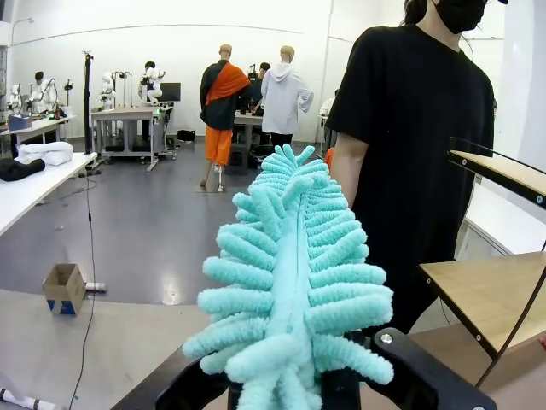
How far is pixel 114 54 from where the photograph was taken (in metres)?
4.530

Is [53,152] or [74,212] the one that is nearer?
[53,152]

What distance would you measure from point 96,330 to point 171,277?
680 mm

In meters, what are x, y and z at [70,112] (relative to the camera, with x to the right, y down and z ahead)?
(-2.770, -1.433, 3.254)

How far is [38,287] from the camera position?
165.2 cm

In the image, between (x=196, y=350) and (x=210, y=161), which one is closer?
(x=196, y=350)

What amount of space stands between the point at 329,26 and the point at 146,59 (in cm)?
344.9

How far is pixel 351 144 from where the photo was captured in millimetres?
610

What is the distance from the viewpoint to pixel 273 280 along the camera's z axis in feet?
0.333

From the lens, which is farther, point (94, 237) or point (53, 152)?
point (94, 237)

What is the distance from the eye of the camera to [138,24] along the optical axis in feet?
14.416

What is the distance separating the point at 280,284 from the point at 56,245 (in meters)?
2.787

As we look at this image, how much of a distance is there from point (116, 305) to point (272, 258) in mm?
1909

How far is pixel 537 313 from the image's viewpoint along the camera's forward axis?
320 millimetres

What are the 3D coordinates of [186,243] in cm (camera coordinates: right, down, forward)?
(-76.1, 18.9, 243.5)

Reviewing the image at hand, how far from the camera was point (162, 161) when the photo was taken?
4.519 metres

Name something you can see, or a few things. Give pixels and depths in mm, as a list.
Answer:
- teal fluffy duster (290, 283): 99 mm

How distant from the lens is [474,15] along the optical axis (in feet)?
1.517
